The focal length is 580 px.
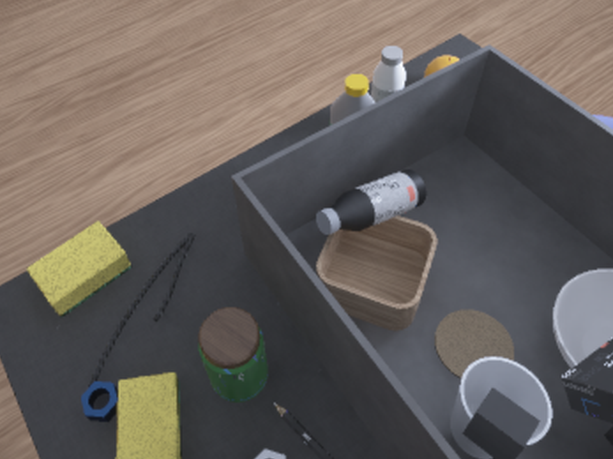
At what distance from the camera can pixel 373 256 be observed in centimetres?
78.4

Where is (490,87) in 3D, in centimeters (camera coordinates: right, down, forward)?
(25.2, -19.9, 80.5)

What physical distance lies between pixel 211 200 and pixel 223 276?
0.130 metres

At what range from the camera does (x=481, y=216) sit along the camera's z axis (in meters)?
0.824

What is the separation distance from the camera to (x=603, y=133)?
2.271 feet

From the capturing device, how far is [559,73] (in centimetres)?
220.4

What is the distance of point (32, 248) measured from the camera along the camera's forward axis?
5.835 ft

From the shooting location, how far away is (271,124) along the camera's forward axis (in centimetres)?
207.0

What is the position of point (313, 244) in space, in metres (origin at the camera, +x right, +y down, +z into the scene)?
(0.008, 0.018, 0.798)

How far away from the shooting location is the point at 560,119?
73.3 centimetres

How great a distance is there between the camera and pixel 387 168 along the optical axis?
2.760ft

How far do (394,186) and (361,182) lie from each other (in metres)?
0.106
